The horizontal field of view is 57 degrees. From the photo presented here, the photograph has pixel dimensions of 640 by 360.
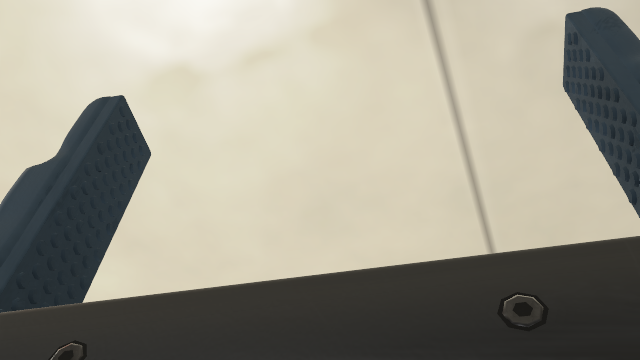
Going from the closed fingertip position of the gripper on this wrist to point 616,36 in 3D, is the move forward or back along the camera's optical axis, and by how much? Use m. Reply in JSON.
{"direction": "back", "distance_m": 0.030}

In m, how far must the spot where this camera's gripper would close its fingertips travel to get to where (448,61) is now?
0.217

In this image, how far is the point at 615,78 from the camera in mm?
110

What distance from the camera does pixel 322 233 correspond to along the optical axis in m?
0.442

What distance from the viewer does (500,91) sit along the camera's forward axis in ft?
1.184

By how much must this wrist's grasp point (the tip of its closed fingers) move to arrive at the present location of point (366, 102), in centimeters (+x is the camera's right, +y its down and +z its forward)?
(2.5, -2.6, 21.9)

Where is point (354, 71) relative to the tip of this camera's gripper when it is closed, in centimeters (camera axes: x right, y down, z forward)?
(1.6, -4.3, 20.6)

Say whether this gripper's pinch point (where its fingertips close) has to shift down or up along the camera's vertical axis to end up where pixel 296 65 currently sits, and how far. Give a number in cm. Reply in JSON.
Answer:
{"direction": "up", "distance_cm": 4.6}

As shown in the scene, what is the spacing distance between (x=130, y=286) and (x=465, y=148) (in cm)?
29.5

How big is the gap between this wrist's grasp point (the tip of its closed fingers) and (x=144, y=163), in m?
0.057

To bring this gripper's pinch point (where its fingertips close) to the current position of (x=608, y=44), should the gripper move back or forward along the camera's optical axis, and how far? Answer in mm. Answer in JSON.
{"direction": "back", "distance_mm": 31}

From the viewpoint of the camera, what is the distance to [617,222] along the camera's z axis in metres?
0.423

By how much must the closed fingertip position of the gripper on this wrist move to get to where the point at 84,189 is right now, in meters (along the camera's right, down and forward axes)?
(-0.057, 0.025, -0.022)

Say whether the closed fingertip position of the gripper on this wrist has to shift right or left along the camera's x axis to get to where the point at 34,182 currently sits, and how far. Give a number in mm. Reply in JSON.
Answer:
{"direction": "left", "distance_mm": 66}

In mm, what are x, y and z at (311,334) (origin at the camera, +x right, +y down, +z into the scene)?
(-1, 16, 62)

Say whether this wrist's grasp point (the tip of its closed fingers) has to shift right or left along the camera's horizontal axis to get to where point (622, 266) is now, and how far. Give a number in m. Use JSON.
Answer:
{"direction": "right", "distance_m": 0.026}

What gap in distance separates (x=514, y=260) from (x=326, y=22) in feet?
0.959

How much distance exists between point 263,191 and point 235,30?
12.2cm

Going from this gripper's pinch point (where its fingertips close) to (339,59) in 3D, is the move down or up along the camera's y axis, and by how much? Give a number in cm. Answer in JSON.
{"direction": "up", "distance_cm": 4.9}

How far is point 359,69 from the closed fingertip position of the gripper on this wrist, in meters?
0.210
